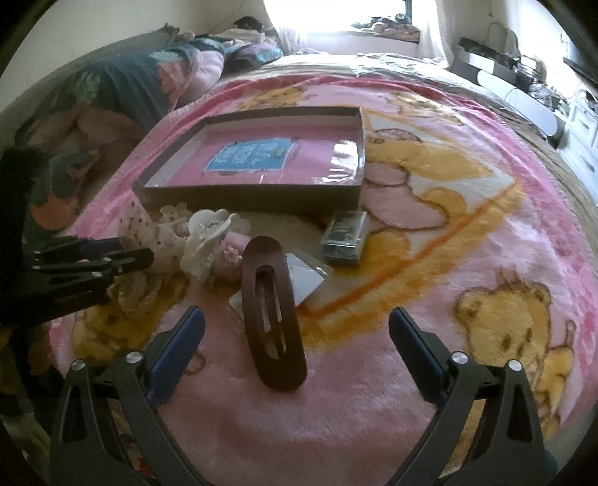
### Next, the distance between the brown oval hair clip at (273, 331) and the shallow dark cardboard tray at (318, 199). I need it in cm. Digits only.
12.5

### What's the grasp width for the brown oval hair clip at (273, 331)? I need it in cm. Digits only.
3.2

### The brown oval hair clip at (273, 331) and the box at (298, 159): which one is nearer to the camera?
brown oval hair clip

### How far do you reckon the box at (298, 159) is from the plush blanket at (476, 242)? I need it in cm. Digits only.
23.8

